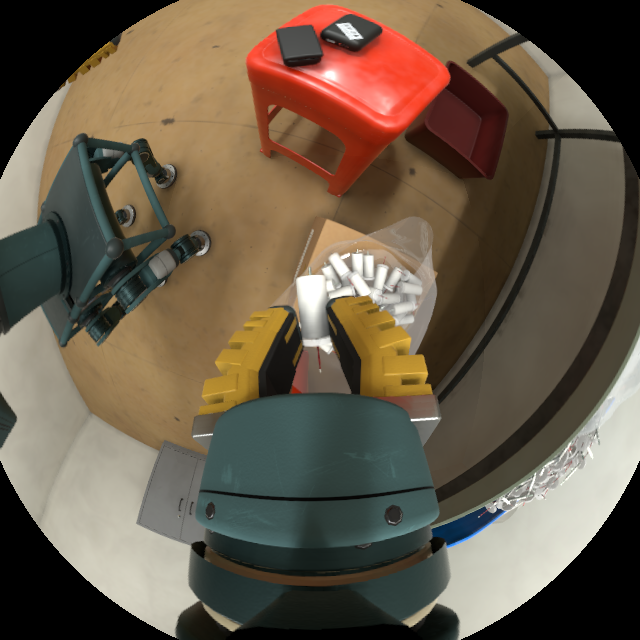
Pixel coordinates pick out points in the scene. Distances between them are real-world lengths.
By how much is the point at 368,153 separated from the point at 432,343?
36.46 inches

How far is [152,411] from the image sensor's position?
114.1 centimetres

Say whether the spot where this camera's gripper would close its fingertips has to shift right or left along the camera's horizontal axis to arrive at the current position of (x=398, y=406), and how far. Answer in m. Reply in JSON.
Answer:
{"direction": "right", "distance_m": 0.024}

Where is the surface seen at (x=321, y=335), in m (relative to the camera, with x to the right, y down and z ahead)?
(0.001, 0.009, 0.123)

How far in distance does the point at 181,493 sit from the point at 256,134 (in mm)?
2300

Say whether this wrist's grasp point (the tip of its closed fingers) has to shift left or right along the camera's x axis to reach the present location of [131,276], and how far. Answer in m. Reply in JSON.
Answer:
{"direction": "left", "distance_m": 0.384}

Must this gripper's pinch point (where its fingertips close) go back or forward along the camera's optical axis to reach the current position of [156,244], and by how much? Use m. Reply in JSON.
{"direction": "forward", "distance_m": 0.238}

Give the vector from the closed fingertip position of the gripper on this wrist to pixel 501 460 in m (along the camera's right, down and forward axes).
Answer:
(0.270, 0.198, 0.058)

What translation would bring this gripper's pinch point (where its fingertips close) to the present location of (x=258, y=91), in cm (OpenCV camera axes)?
(-9.8, -38.6, 7.0)

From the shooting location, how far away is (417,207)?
2.114ft

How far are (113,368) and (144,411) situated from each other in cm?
44.9

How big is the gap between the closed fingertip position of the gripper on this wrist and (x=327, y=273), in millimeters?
227

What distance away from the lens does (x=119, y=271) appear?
0.904 feet

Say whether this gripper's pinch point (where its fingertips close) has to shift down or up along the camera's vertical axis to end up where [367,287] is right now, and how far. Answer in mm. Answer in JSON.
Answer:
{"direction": "up", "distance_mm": 58}

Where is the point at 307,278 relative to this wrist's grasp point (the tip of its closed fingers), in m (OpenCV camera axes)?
(-0.004, -0.032, 0.001)

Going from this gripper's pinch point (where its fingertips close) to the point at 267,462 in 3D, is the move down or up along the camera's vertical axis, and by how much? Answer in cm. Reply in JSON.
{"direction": "down", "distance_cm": 1.8}

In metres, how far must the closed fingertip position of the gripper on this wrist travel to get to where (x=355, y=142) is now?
0.33

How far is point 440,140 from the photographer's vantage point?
40.2 centimetres

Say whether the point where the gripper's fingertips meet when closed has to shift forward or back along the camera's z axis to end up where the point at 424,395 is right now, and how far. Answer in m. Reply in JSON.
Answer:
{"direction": "back", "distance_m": 0.063}

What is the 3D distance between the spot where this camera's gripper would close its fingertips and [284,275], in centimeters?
66.6
